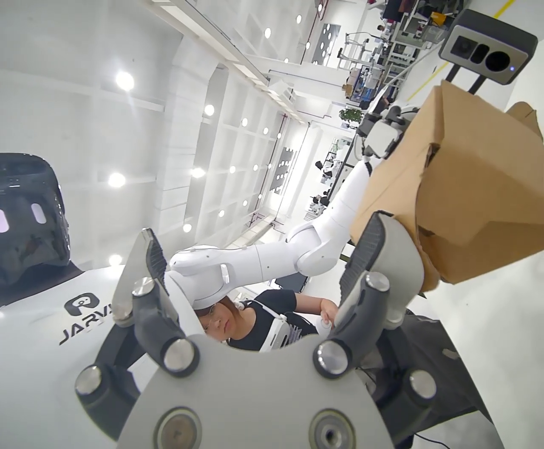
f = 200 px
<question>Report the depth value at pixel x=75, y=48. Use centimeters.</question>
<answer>252.7 cm</answer>
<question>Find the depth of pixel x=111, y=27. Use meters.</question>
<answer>2.735 m</answer>
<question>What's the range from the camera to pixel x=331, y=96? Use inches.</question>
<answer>179.8 in</answer>
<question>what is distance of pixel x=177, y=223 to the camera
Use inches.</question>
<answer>191.1 in</answer>
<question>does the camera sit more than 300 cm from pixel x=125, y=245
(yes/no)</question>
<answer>Yes</answer>
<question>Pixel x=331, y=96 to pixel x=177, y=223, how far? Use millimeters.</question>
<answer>4688 mm</answer>
